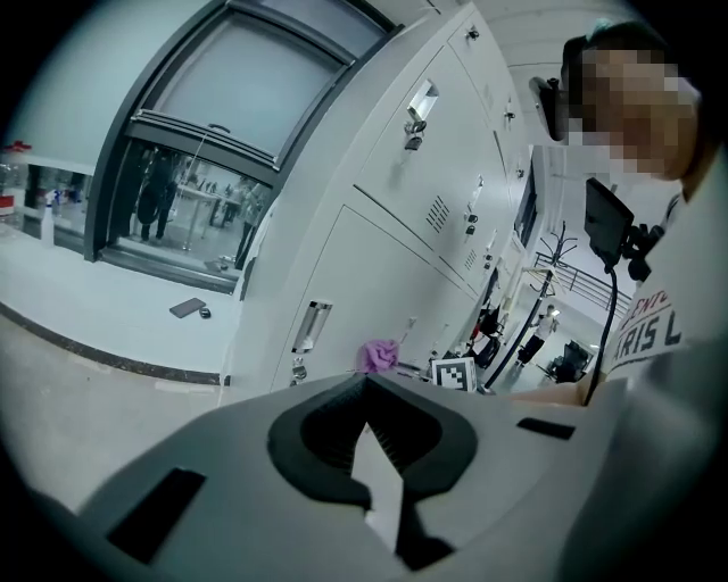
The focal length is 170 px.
- farther object (the spot at <372, 130> | the cloth at pixel <375, 356>): cloth at pixel <375, 356>
- farther object (the spot at <341, 287> | the spot at <321, 356>): spot at <321, 356>
- farther object (the spot at <456, 206> | the spot at <360, 135>): spot at <456, 206>
- depth to the spot at <445, 194> (m): 0.33
- sensor-to-spot at <435, 232> distance (m): 0.37
- straight-line distance the spot at <321, 356> to the cloth at pixel <375, 356> (m): 0.11
